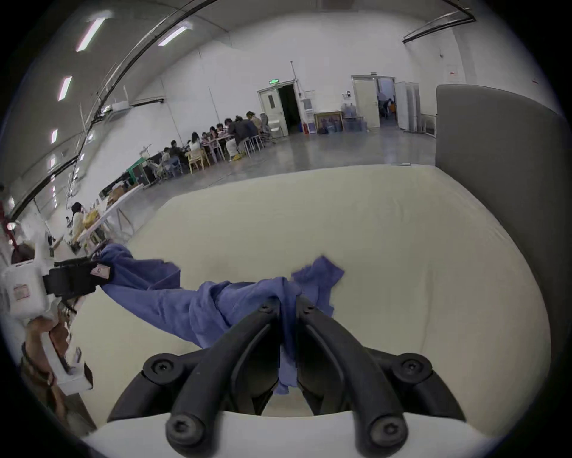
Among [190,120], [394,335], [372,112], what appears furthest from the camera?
[190,120]

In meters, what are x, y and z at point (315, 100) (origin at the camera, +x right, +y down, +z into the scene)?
(1.113, -4.776, 5.066)

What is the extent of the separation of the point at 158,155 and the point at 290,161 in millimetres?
6967

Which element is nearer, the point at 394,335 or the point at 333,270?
the point at 394,335

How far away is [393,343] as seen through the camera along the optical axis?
214mm

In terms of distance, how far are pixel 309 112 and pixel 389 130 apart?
3.04m

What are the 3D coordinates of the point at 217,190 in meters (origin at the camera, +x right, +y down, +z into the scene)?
(-0.449, -0.255, 1.033)

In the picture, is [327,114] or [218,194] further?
[327,114]

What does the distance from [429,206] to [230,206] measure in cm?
84.5

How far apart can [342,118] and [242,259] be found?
624.4 centimetres

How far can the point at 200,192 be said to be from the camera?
1.11 metres

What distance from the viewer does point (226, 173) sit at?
3.43 meters

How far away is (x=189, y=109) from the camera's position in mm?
5606

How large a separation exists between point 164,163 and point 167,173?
0.67 metres

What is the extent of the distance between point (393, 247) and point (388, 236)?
4.4cm

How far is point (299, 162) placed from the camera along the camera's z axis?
10.013 ft

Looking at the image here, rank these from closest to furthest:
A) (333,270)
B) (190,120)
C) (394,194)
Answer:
(333,270)
(394,194)
(190,120)

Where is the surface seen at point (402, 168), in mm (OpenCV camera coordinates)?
(640, -333, 750)

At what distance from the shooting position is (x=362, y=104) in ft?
15.80

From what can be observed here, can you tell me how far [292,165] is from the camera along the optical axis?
2.94 metres

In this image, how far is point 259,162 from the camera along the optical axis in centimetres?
356.8

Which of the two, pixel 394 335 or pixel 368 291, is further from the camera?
pixel 368 291

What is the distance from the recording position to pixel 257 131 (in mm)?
4517
